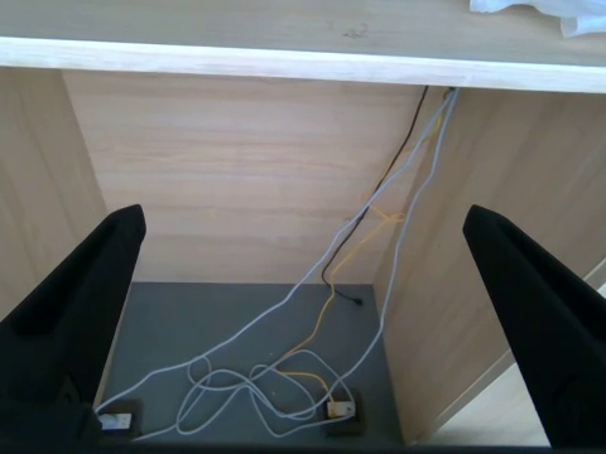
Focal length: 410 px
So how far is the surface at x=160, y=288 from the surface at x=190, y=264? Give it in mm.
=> 123mm
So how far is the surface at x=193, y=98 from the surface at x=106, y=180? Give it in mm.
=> 306mm
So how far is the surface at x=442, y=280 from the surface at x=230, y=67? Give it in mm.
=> 730mm
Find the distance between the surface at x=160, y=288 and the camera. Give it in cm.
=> 122.0cm
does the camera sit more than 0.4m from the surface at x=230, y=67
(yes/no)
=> No
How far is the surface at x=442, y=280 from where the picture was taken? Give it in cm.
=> 87.5cm
